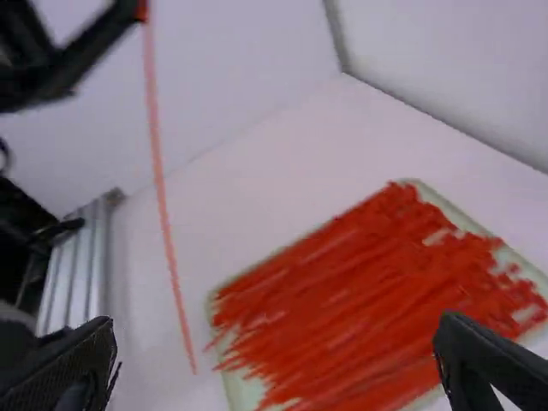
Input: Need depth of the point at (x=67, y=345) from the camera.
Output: ~7.4 centimetres
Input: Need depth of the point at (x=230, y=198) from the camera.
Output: ~66.3 centimetres
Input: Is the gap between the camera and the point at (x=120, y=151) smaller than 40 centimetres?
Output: no
